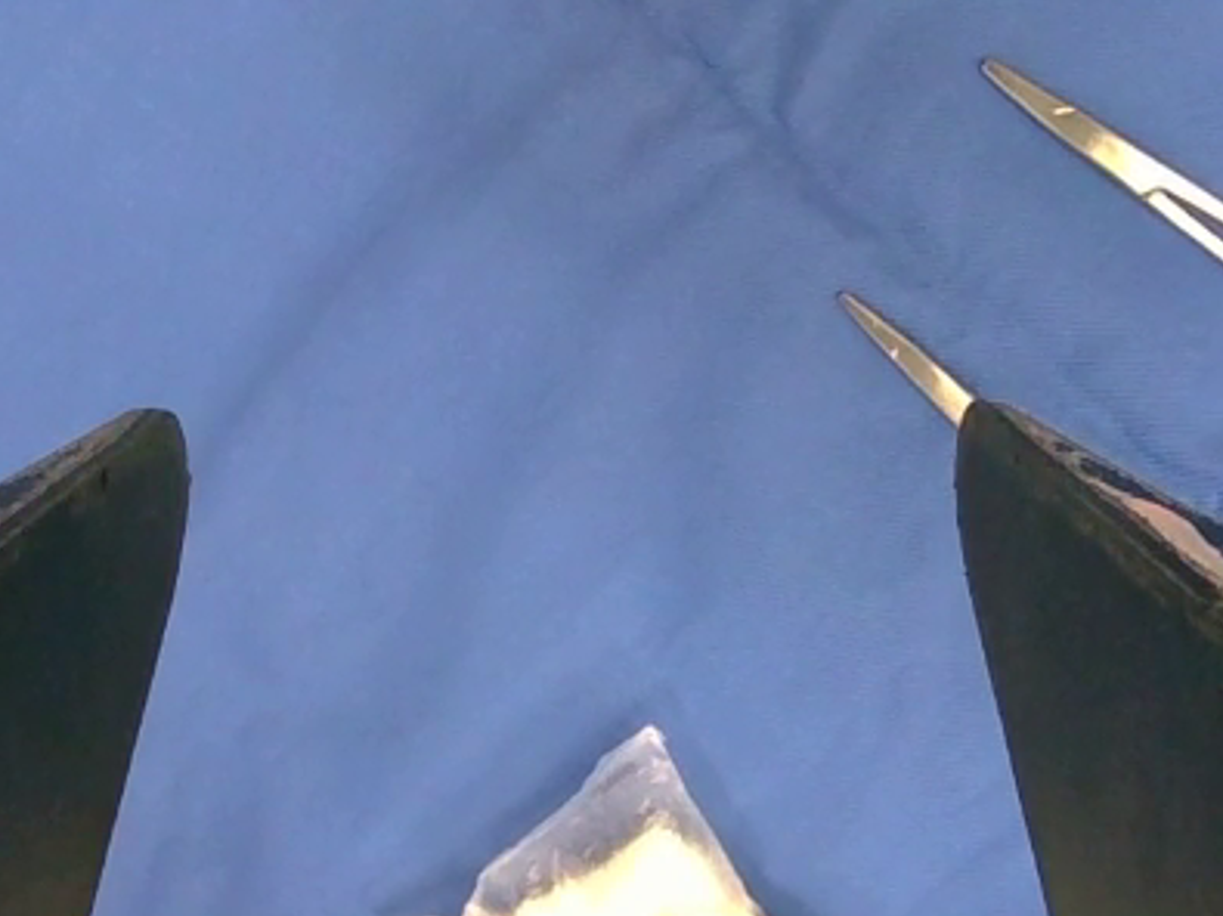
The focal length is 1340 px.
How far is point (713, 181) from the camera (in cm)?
29.7
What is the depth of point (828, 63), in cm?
29.1
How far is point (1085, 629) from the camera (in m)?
0.109
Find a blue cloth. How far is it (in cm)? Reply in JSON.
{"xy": [7, 1], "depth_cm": 32.6}
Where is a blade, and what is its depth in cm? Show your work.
Position in the image: (1137, 171)
Edge pixels: (983, 68), (1163, 188)
Apparent size = sqrt((1163 - 983)^2 + (188 - 68)^2) = 216 px
True size ≈ 4.5 cm
Distance from the camera = focal length * true size / apparent size = 1340 * 4.5 / 216 = 27.9 cm
